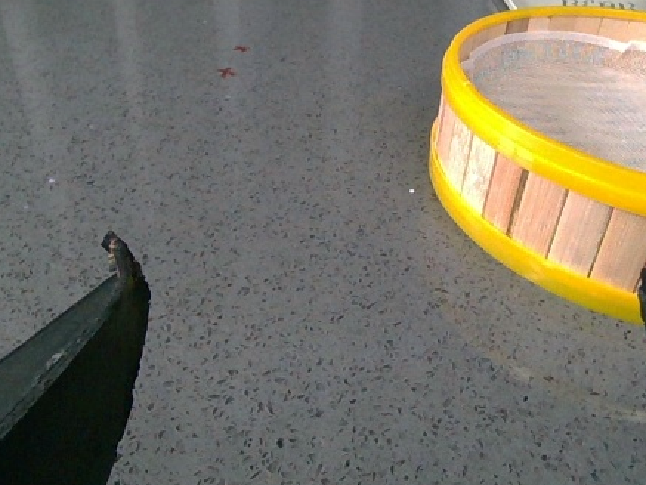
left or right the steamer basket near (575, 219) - right
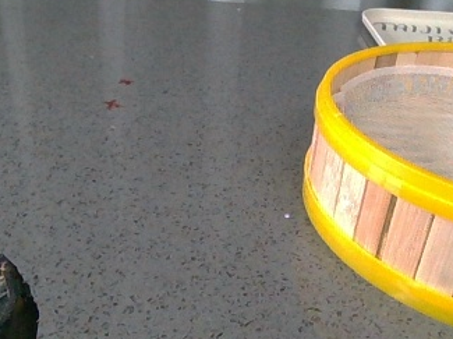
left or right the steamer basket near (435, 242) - right
